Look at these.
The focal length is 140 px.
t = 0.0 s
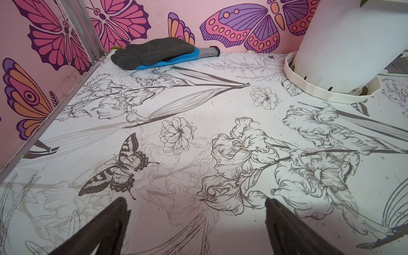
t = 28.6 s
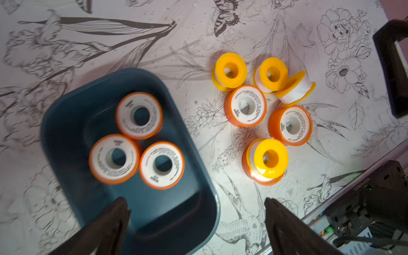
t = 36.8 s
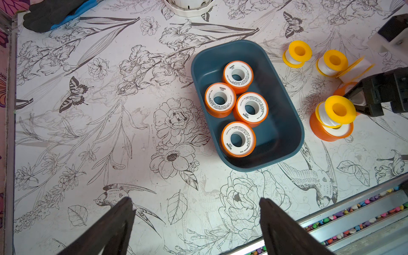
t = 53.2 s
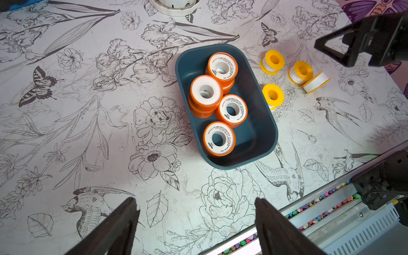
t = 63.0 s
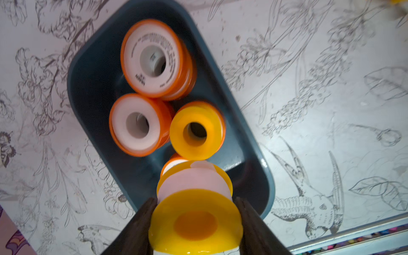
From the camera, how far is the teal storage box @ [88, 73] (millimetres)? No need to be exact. It's roughly 178 mm from the lens.
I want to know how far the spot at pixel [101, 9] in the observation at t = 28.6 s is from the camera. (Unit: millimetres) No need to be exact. About 248 mm.
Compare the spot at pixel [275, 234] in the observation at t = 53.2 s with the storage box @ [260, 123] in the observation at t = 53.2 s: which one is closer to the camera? The spot at pixel [275, 234] in the observation at t = 53.2 s, it seems.
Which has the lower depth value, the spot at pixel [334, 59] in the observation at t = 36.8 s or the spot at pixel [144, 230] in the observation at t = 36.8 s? The closer one is the spot at pixel [144, 230] in the observation at t = 36.8 s.
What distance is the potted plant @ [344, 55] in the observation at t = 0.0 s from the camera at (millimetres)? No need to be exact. I'd say 228 mm.
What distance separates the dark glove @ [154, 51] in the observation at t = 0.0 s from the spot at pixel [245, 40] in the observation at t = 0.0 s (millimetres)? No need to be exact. About 234 mm apart.
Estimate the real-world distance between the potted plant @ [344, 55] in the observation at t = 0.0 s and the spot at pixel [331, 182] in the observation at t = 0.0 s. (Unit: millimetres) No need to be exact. 192 mm
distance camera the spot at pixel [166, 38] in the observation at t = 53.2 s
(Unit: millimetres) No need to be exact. About 390 mm from the camera.
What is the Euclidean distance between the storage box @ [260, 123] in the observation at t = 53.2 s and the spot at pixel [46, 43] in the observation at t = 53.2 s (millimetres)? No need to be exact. About 534 mm apart.
